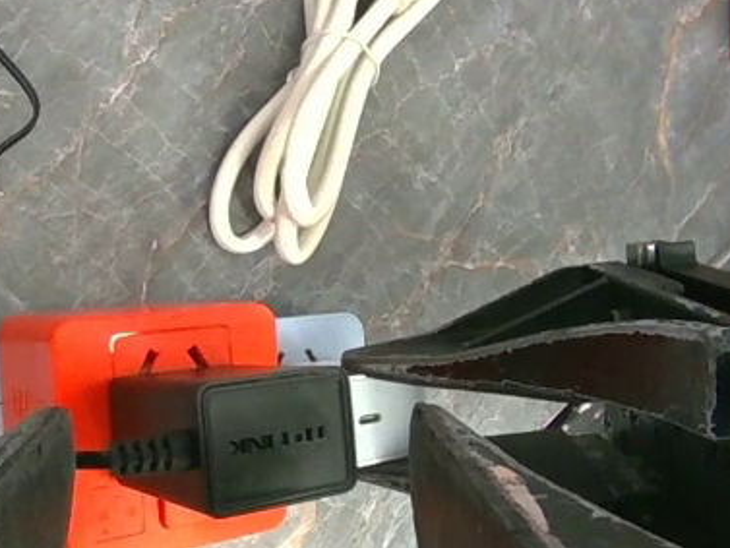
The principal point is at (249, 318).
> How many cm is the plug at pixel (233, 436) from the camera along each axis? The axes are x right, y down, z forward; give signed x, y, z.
(-0.3, 2.2, 15.9)
